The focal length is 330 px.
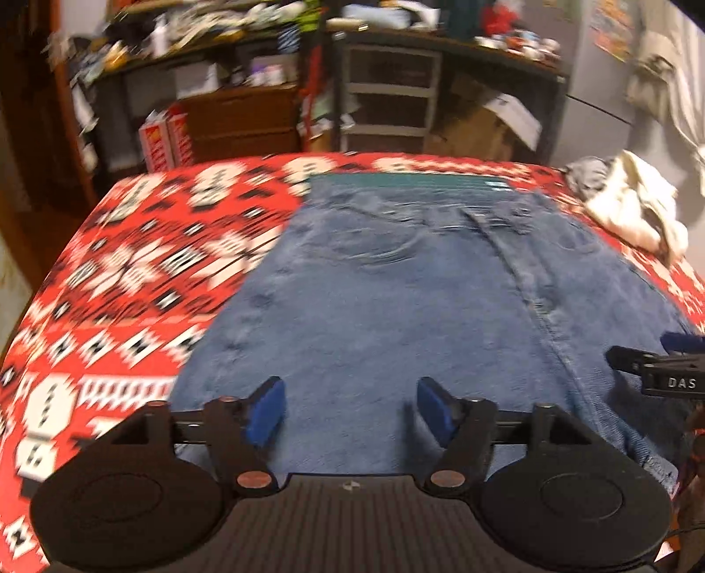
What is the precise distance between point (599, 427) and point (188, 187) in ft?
1.652

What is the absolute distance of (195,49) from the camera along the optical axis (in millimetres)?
885

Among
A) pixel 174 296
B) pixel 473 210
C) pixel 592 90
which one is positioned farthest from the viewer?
pixel 592 90

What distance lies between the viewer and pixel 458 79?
118.4 cm

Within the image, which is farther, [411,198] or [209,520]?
[411,198]

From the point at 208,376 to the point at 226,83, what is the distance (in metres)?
1.432

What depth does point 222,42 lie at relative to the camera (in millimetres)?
867

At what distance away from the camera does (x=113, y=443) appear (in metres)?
0.064

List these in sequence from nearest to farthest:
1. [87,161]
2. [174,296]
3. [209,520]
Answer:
1. [209,520]
2. [174,296]
3. [87,161]

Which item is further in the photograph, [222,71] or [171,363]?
[222,71]

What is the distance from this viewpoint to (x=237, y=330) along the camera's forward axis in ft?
0.712

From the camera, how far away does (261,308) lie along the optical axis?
232mm

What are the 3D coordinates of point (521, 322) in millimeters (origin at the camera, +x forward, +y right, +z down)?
(229, 130, 12)

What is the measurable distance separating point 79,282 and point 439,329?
1.147 ft

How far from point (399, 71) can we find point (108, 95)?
1.598m

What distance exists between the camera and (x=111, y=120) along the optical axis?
1.273 meters

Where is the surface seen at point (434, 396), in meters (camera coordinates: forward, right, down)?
(0.117, 0.031, 0.033)

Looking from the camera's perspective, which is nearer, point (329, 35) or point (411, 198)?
point (411, 198)

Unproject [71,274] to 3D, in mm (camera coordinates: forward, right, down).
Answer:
(260, -308, -36)

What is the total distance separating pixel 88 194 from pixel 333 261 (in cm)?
159.2

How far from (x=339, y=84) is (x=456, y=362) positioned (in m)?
1.140

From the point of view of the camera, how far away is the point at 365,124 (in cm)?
139.7

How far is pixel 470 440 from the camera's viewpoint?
0.076m
